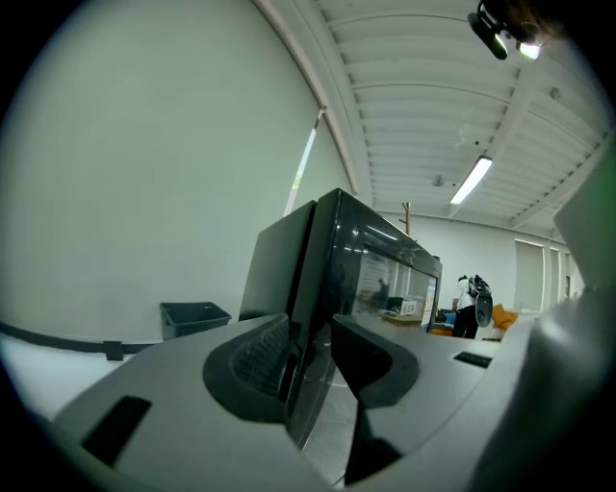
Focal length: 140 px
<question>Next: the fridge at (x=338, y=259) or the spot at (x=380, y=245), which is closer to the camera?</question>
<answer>Comparing the fridge at (x=338, y=259) and the spot at (x=380, y=245), the smaller distance from the camera belongs to the fridge at (x=338, y=259).</answer>
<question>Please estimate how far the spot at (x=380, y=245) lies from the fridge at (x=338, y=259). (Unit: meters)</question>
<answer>From the spot at (x=380, y=245) to the fridge at (x=338, y=259) it is 0.053 m.</answer>
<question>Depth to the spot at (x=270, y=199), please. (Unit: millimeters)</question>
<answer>From the lens, the spot at (x=270, y=199) is about 895 mm away.</answer>
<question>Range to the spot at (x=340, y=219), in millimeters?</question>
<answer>The camera sees the spot at (x=340, y=219) at a depth of 119 mm.</answer>
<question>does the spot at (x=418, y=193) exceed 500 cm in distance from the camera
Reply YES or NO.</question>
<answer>NO</answer>
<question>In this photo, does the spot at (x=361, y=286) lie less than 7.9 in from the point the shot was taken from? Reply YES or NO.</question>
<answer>YES</answer>
